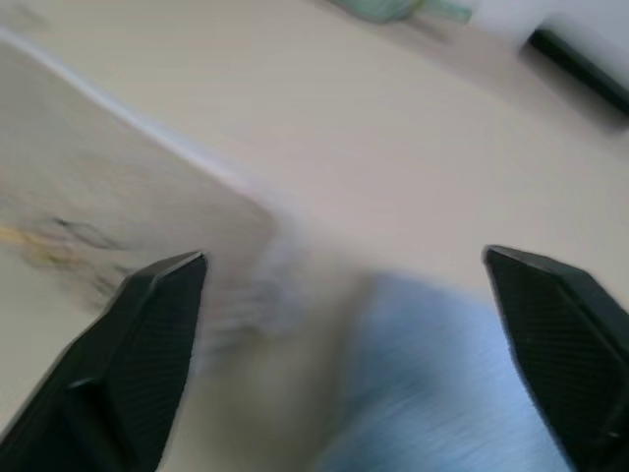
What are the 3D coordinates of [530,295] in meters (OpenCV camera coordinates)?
(0.047, 0.013, 0.082)

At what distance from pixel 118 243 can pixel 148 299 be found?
128 mm

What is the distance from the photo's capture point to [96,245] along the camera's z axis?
178 mm

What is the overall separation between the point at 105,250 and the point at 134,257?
14 mm

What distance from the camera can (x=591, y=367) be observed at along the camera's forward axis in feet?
0.208

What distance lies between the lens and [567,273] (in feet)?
0.241

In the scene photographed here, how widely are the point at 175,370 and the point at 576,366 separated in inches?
2.95

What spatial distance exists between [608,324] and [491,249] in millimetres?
41

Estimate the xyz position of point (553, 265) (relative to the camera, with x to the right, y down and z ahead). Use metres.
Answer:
(0.049, 0.006, 0.078)

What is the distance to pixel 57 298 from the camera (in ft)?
0.522

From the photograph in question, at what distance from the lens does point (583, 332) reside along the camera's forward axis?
2.56 inches

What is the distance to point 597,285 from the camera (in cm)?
7.0

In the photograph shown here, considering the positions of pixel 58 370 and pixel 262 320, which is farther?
pixel 262 320

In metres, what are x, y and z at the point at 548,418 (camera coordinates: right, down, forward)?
(0.047, 0.036, 0.075)

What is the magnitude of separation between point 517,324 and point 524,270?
0.013 meters

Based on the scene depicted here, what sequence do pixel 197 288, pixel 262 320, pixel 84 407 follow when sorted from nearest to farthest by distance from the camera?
pixel 84 407
pixel 197 288
pixel 262 320

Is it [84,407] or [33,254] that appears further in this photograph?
[33,254]

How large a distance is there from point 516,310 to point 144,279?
0.266ft

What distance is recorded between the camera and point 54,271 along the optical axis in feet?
0.546

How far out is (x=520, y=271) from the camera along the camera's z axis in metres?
0.087

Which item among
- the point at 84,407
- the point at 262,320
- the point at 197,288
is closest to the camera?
the point at 84,407

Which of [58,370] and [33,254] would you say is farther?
[33,254]

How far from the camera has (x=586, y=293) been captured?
0.068m
